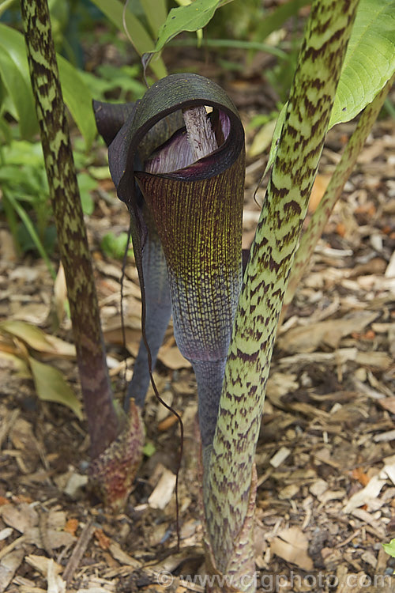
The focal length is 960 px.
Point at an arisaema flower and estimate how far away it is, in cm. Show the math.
Position in the image: (183, 220)
Edge pixels: (171, 77), (205, 447)
Apparent size = sqrt((205 - 171)^2 + (447 - 77)^2) = 372 px
Actual size ≈ 17.0 cm
Depth = focal length * actual size / apparent size = 960 * 17.0 / 372 = 43.9 cm
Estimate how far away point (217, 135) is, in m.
0.44
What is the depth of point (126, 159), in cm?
41.0
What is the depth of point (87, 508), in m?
0.59
